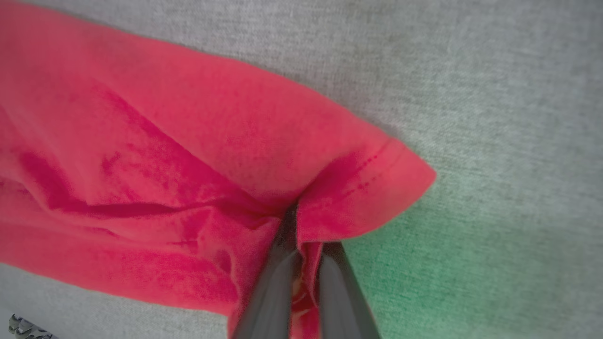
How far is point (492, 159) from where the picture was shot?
82mm

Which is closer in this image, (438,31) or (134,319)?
(438,31)

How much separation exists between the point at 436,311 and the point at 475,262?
0.085ft

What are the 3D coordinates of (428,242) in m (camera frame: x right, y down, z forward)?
(0.050, 0.029, 0.088)

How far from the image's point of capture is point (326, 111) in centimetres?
8.1

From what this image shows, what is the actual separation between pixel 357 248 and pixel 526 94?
0.084 m

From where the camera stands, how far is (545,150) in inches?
3.09

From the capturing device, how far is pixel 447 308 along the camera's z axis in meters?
0.090

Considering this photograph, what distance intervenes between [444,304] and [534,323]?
3.6cm

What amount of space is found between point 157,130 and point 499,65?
0.448 feet

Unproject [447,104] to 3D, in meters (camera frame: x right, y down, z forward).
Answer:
(0.054, -0.023, 0.083)

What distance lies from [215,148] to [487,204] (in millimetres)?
106

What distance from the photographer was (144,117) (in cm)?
9.9

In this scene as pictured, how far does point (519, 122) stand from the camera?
7.9cm

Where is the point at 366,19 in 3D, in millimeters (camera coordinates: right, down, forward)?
(25, -56, 85)

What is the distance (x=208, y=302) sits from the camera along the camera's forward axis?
4.05 inches

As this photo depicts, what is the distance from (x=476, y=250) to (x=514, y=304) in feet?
0.089

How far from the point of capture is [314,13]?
88 millimetres

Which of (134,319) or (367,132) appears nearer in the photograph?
(367,132)

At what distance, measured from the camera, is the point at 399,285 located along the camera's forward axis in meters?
0.093
